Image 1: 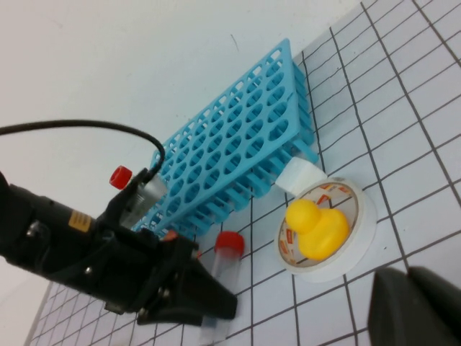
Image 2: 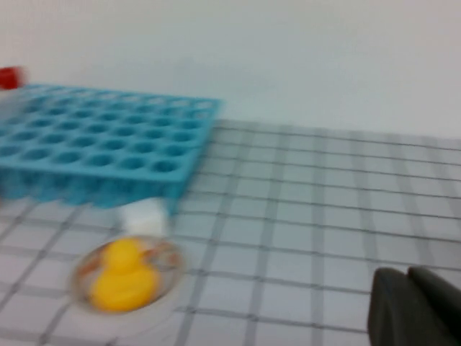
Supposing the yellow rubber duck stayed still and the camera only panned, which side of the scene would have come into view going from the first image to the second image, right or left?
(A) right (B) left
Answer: A
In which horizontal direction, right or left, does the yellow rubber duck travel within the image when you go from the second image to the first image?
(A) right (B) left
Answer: A
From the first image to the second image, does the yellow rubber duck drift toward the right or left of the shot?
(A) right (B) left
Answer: B
